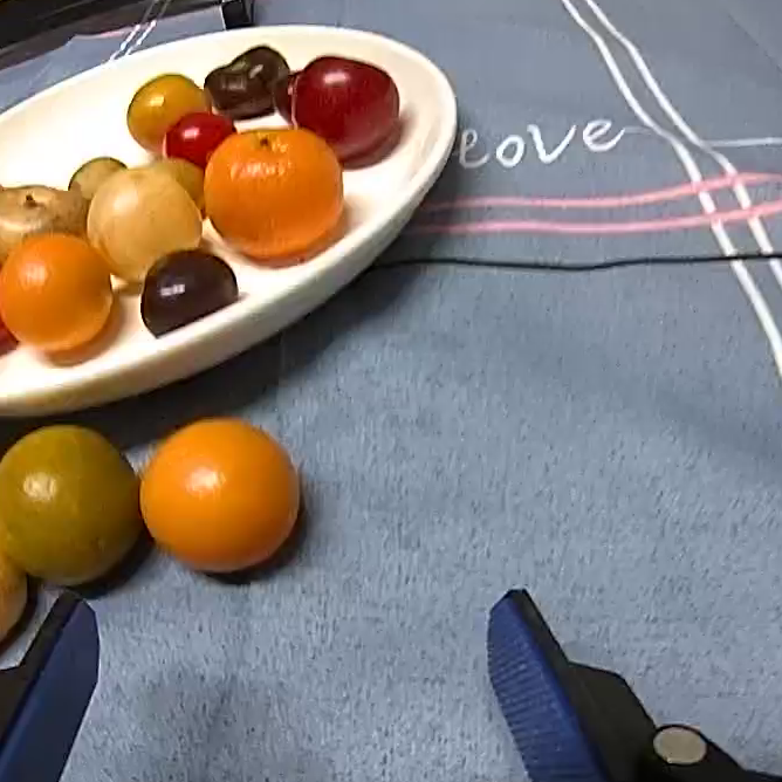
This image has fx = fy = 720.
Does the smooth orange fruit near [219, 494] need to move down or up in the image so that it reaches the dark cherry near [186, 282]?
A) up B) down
A) up
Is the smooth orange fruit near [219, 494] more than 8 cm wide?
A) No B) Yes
A) No
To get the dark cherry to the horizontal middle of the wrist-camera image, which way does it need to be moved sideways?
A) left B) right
B) right
